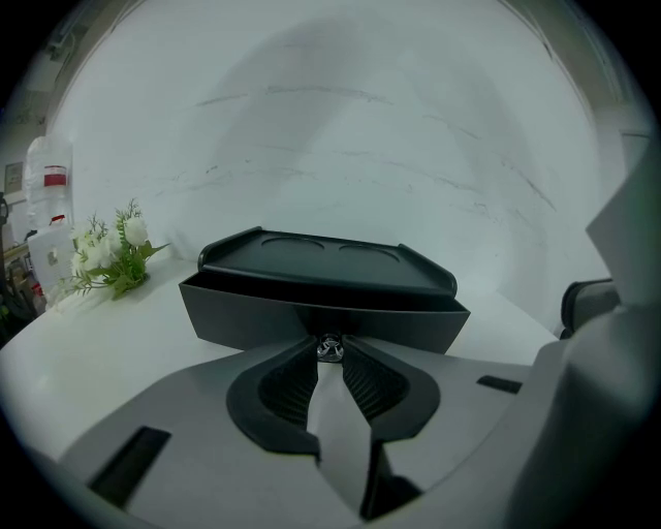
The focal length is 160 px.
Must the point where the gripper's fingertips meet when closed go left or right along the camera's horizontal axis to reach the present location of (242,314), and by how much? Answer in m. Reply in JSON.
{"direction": "left", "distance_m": 0.074}

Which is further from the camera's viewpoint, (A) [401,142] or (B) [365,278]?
(A) [401,142]

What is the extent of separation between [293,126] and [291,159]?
5.1cm

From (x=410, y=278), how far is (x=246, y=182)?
0.253 meters

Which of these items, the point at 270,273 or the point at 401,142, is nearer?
the point at 270,273

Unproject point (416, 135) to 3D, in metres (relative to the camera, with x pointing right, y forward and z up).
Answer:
(0.133, 0.180, 0.195)

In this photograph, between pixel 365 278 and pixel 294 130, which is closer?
pixel 365 278

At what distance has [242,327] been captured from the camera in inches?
4.28

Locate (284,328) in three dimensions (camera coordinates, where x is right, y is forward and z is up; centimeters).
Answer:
(-3.3, 10.8, -4.8)

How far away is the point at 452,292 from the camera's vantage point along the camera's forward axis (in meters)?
0.127

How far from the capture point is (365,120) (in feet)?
0.573

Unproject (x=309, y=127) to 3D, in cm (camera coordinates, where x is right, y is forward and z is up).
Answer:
(-2.8, 17.9, 19.3)

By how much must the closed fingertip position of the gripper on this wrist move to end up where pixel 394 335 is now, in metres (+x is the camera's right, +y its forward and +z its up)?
(0.043, 0.001, -0.003)

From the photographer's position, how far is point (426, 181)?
205mm

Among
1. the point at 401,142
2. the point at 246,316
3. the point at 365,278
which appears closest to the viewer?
the point at 246,316

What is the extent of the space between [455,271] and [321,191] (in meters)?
0.290

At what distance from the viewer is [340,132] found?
18.2cm

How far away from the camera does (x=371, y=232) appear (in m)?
0.234

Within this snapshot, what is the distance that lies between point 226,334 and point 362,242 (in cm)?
20.8

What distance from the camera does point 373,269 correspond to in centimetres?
14.6

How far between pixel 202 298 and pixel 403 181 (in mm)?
281

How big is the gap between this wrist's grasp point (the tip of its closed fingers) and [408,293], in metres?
0.066

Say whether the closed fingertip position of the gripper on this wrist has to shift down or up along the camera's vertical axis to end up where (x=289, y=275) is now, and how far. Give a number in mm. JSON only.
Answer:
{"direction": "up", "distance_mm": 43}

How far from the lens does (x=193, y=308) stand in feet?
0.353

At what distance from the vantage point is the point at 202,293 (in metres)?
0.104

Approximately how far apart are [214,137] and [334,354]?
0.333m

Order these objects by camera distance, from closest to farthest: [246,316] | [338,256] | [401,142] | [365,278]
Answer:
[246,316] < [365,278] < [338,256] < [401,142]
